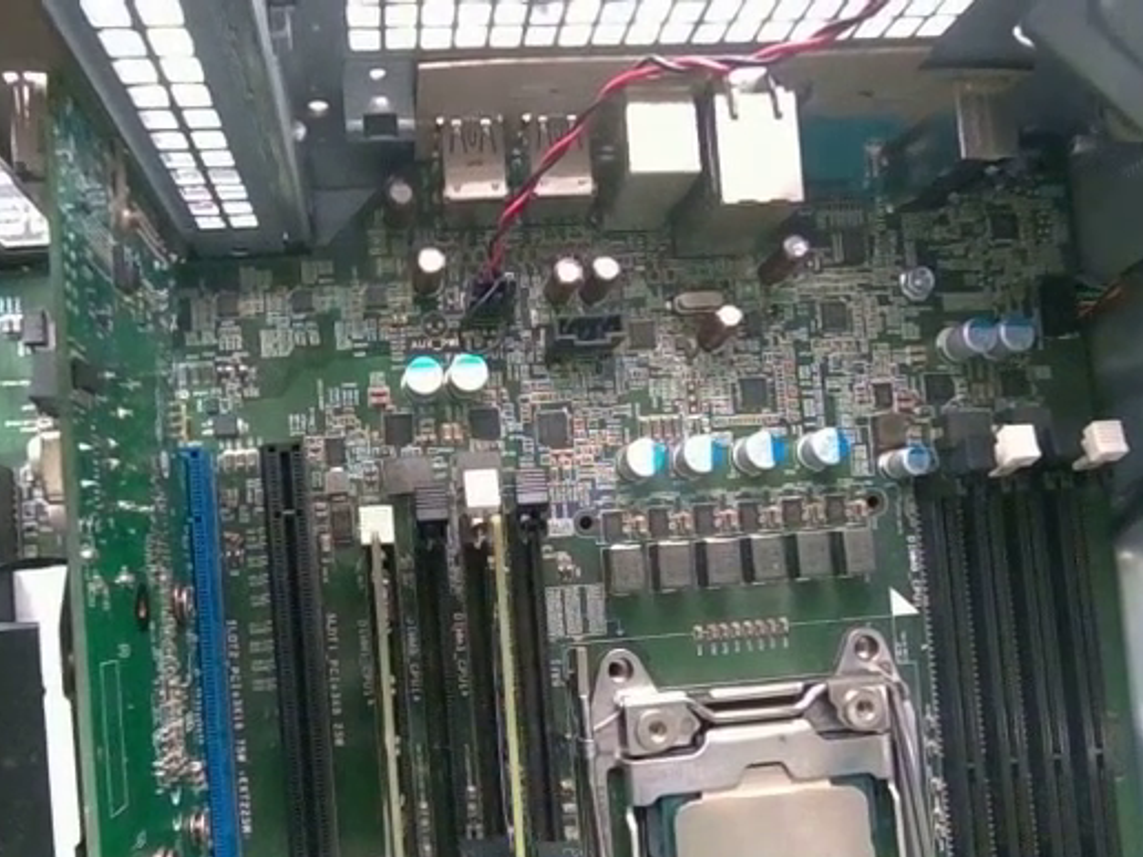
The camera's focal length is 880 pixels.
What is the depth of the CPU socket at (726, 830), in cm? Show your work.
Actual size ≈ 7.6 cm
Opposite edges: (590, 841), (928, 814)
Apparent size = √((928 - 590)² + (841 - 814)²) = 339 px
Depth = focal length × actual size / apparent size = 880 × 7.6 / 339 = 19.7 cm
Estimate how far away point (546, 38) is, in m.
0.155
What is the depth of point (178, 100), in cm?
12.9
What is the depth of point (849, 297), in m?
0.200
